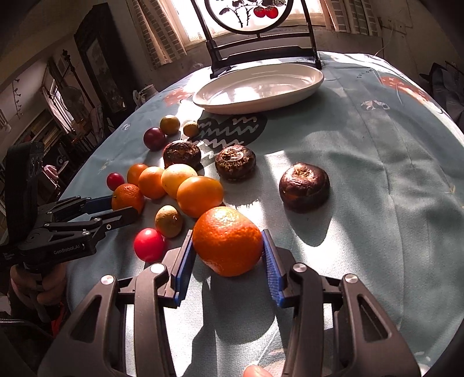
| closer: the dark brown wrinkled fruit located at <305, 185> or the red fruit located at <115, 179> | dark brown wrinkled fruit |
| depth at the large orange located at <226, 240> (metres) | 0.09 |
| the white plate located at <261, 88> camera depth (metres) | 0.32 |
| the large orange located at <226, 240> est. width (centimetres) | 4 |
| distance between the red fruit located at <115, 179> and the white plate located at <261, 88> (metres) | 0.32 |
